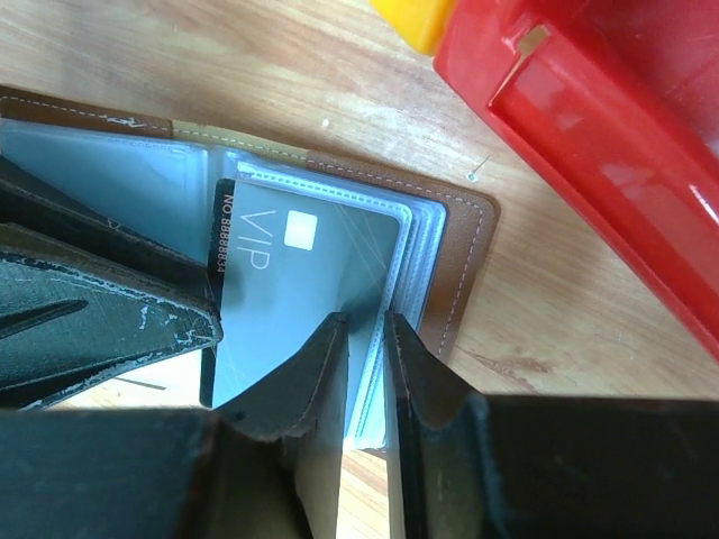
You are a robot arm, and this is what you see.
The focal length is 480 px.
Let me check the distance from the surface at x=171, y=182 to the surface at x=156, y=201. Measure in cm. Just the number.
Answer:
0.8
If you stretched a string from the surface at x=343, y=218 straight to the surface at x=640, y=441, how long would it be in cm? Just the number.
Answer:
11.6
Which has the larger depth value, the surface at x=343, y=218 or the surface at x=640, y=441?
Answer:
surface at x=343, y=218
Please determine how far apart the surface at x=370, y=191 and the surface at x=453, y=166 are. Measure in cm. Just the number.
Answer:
2.5
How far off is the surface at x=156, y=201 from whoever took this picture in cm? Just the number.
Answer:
14.9
